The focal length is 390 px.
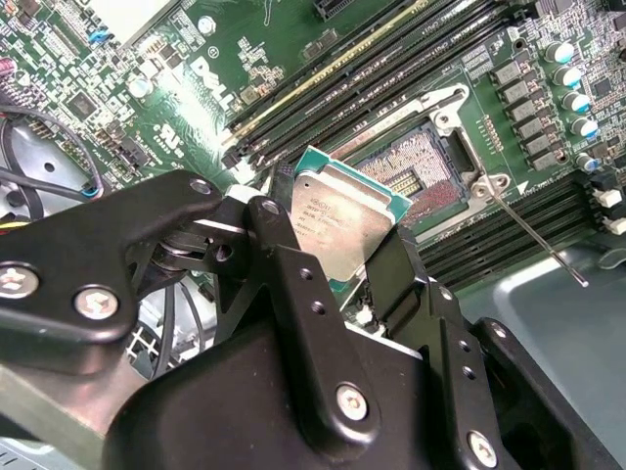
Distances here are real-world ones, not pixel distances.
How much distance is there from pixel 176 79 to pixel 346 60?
0.083 metres

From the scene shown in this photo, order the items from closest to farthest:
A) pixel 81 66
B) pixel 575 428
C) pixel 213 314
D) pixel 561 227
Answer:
1. pixel 575 428
2. pixel 81 66
3. pixel 561 227
4. pixel 213 314

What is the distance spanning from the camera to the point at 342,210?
0.482 feet

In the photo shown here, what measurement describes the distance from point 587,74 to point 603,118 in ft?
0.084

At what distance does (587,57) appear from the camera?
0.179 meters

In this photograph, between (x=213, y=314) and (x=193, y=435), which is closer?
(x=193, y=435)

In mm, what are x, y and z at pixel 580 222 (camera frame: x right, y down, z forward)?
(154, -5, 220)

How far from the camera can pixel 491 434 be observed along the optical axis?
0.242 feet

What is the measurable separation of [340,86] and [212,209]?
0.109 meters

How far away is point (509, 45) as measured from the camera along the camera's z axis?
17.7 centimetres

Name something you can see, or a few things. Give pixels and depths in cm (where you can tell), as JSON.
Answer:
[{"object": "thin metal locking lever", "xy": [538, 236]}, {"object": "cpu", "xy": [342, 225], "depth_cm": 15.0}]

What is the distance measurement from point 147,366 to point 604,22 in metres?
0.317

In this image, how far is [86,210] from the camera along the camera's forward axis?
0.082 metres

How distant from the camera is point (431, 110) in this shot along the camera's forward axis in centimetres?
18.8

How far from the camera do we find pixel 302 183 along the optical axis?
142 mm

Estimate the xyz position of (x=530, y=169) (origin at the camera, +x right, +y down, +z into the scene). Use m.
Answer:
(0.118, -0.033, 0.207)

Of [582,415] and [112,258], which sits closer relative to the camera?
[112,258]

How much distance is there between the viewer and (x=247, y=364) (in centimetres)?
7.1
